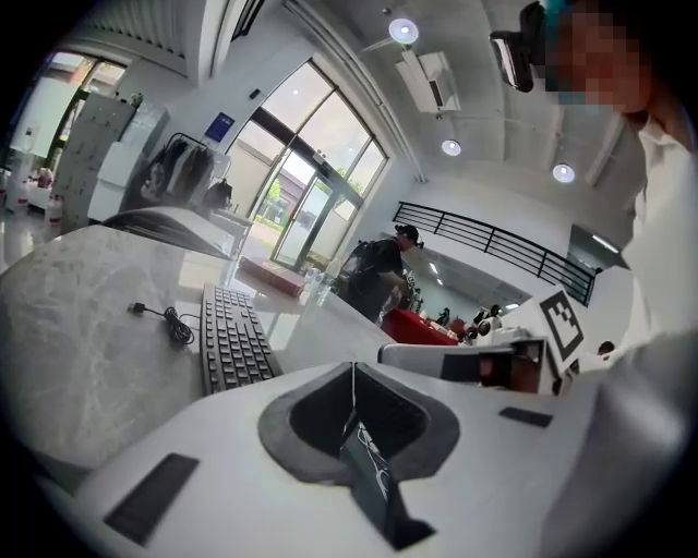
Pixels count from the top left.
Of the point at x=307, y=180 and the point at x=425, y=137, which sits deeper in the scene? The point at x=425, y=137
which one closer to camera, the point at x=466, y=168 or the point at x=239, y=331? The point at x=239, y=331
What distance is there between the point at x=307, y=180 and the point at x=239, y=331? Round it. 4.0 m
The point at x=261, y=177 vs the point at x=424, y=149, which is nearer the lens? The point at x=261, y=177
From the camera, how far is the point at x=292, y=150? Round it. 2.8 m
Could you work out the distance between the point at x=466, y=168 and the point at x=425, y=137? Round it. 1.6 m
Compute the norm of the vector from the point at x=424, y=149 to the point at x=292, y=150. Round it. 4.5 m
